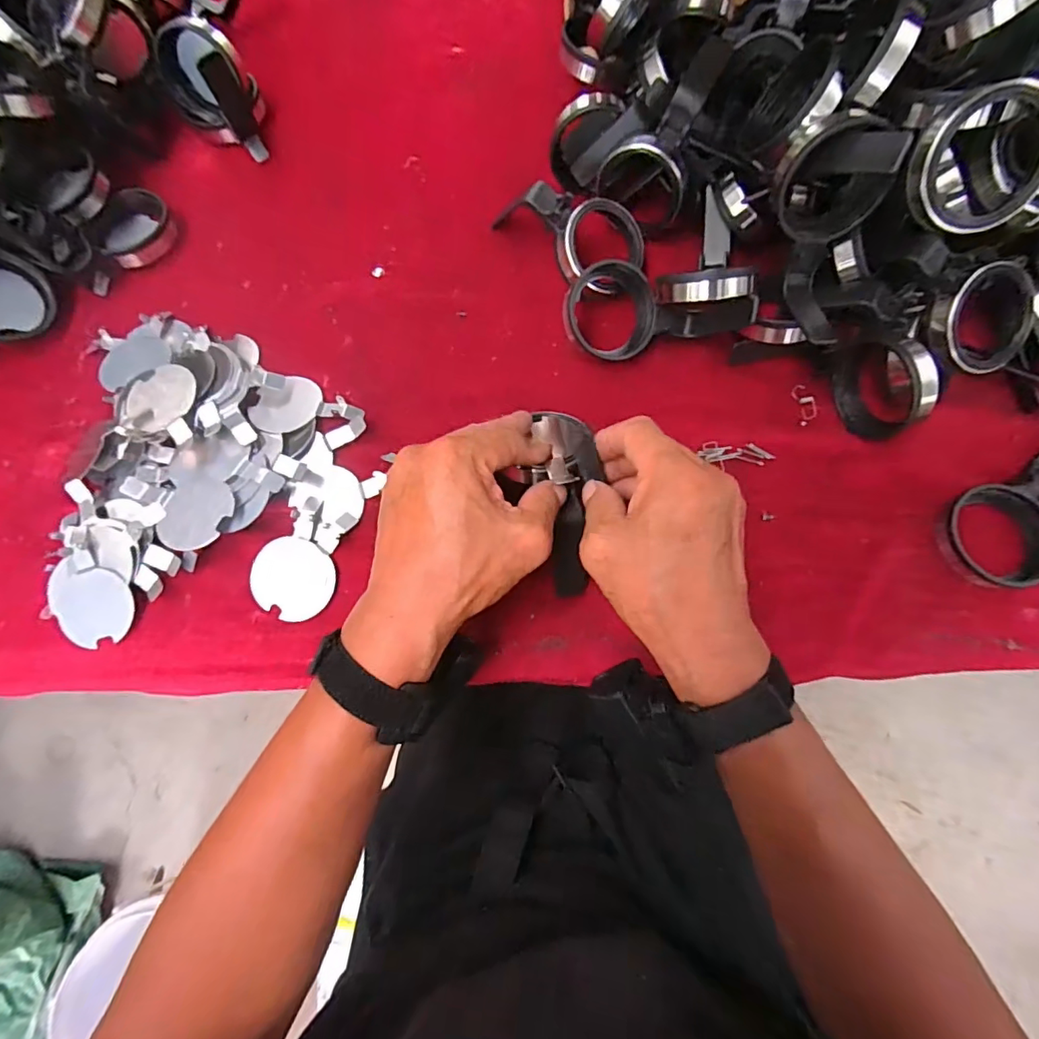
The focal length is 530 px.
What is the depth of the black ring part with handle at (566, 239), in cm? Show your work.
Opposite edges: (529, 187), (643, 269)
Physical size ≈ 11.2 cm
Size in pixels = √((643 - 529)² + (269 - 187)²) = 140 px
Distance = focal length × physical size / size in pixels = 530 × 11.2 / 140 = 42.4 cm
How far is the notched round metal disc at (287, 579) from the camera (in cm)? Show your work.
Opposite edges: (248, 579), (337, 579)
Physical size ≈ 6.3 cm
Size in pixels = 337 - 248 = 89 px
Distance = focal length × physical size / size in pixels = 530 × 6.3 / 89 = 37.5 cm
